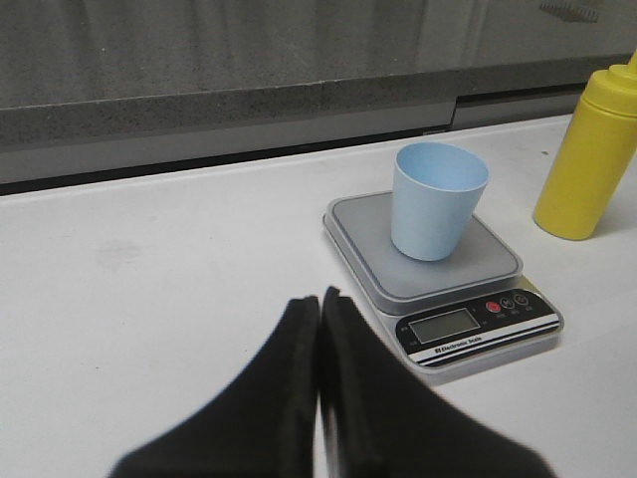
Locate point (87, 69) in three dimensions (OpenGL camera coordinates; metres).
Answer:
(-0.263, 0.167, -0.557)

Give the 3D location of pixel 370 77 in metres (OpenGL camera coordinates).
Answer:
(0.063, 0.171, -0.600)

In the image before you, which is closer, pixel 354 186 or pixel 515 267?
pixel 515 267

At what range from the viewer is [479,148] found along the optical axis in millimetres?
677

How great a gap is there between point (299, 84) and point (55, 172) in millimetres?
286

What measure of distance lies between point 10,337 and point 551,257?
48.7cm

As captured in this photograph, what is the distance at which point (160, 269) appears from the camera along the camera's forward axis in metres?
0.446

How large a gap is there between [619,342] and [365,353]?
1.341ft

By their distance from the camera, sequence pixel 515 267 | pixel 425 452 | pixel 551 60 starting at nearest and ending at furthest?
pixel 425 452
pixel 515 267
pixel 551 60

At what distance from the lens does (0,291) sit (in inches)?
16.24

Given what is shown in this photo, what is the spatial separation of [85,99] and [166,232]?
15.8 centimetres

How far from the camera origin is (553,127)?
0.746 m

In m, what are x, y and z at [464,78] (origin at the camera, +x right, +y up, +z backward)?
(0.194, 0.186, -0.657)

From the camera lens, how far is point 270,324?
15.85 inches

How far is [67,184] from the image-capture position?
1.799 ft

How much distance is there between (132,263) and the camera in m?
0.451

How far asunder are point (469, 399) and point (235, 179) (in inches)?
13.71

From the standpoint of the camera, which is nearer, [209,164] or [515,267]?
[515,267]

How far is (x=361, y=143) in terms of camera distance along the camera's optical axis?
679mm

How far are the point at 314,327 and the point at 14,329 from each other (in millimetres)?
369

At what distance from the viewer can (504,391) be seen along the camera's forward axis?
36.4 cm

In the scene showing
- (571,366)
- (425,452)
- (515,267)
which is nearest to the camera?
(425,452)

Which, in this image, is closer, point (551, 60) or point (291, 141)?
point (291, 141)
